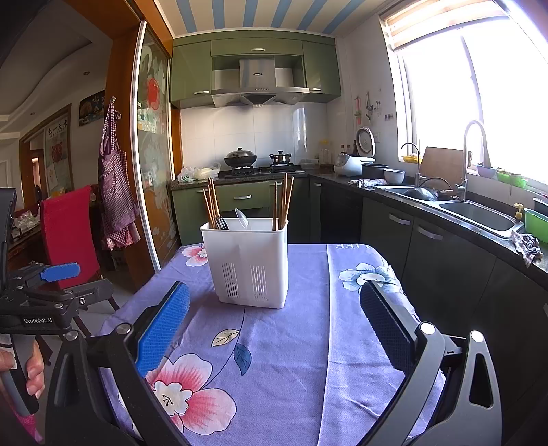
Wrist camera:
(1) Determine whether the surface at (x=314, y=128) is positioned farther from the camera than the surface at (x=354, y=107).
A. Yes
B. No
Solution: A.
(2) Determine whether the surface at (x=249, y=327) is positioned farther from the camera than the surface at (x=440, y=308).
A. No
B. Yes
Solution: A.
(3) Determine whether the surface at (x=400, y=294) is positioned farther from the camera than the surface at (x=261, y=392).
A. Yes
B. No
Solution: A.
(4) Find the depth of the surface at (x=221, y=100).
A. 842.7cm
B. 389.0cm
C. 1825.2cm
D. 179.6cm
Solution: D.
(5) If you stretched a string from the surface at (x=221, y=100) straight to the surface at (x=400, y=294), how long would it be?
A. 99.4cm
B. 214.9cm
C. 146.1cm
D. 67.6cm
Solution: B.
